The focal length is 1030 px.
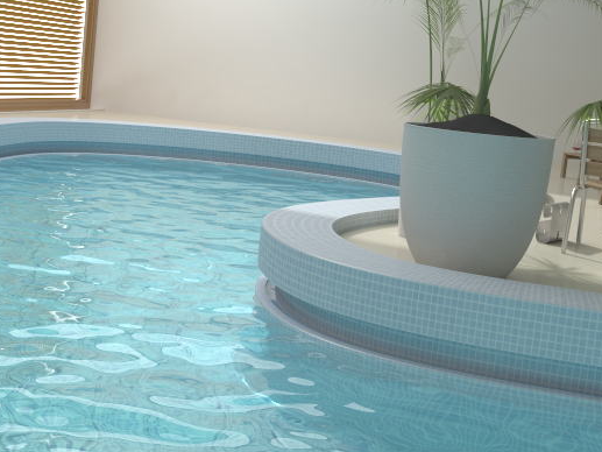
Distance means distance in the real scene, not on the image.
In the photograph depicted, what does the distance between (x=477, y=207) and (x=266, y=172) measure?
629 centimetres

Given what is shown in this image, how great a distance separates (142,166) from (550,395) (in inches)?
264

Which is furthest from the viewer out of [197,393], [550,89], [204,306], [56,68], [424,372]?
[56,68]

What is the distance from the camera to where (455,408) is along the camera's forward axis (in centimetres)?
363

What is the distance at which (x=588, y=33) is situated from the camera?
488 inches

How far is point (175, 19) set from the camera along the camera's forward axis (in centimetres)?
1363

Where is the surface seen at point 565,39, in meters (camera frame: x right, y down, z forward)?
(3.13, -2.23, 12.47)

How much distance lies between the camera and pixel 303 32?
43.4ft

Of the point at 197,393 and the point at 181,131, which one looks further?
the point at 181,131

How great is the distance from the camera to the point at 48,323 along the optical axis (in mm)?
4078

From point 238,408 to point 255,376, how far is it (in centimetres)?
36

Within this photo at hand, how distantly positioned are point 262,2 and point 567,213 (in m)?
8.01

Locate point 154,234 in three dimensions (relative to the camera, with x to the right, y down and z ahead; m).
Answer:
(-0.90, 0.05, 6.33)

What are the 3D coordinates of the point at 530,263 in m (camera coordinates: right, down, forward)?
(1.12, 0.18, 5.19)

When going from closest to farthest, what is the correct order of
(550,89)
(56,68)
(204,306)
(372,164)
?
(204,306), (372,164), (550,89), (56,68)

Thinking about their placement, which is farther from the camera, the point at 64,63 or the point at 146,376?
the point at 64,63

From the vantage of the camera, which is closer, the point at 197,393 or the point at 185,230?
the point at 197,393

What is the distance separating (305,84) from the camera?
1330 cm

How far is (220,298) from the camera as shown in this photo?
4836mm

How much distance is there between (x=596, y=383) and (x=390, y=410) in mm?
929

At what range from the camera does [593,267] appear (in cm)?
530

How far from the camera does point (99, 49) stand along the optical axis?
1394 centimetres

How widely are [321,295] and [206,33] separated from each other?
976 centimetres
